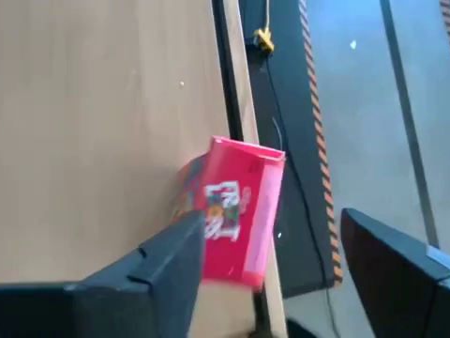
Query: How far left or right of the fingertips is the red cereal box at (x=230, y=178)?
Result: For the red cereal box: 0.8 in to the left.
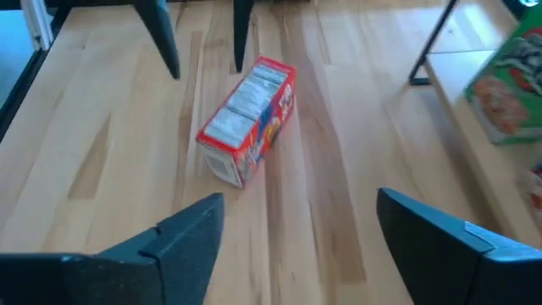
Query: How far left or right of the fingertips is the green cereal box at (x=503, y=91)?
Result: For the green cereal box: 7.7 in to the right.
